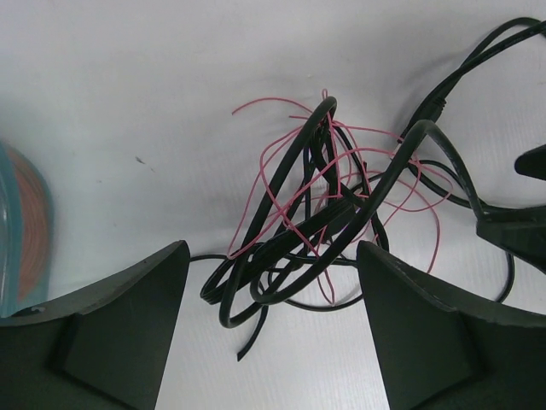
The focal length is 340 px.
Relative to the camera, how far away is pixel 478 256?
255mm

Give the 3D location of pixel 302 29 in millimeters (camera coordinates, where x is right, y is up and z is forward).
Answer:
(19, 127, 233)

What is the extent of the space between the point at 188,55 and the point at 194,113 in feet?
0.131

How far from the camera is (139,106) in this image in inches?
9.30

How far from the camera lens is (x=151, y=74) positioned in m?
0.234

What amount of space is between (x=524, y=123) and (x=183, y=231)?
26.4 centimetres

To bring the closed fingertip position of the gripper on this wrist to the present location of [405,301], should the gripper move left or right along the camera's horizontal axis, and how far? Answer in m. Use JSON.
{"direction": "right", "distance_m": 0.039}

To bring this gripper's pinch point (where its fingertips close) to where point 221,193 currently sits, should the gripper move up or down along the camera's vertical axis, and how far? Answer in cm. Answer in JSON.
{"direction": "up", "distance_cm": 2.9}

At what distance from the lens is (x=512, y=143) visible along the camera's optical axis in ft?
0.806

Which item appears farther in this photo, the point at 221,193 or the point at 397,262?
the point at 221,193

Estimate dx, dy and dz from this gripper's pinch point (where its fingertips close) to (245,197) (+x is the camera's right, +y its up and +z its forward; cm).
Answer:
(-2.0, 2.6, 9.6)

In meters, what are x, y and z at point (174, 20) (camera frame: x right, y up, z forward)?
(-0.070, 0.131, 0.231)

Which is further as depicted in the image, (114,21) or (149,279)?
(114,21)

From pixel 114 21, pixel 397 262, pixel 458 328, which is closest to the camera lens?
pixel 458 328

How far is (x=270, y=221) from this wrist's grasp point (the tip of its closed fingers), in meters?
0.091

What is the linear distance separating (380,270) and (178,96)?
18.8cm

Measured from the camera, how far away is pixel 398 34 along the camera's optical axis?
0.235 m

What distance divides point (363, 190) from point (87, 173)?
0.200m

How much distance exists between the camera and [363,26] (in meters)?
0.234

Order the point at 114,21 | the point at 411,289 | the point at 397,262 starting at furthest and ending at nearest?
the point at 114,21, the point at 397,262, the point at 411,289

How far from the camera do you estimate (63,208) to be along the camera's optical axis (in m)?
0.242

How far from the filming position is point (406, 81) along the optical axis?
23.9cm

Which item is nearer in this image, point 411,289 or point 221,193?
point 411,289

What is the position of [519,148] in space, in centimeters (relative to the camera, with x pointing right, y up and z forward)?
(18.2, 4.6, 24.6)

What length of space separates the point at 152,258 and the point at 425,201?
204mm

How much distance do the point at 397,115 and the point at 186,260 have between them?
18.3 cm

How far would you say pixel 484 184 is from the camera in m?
0.248
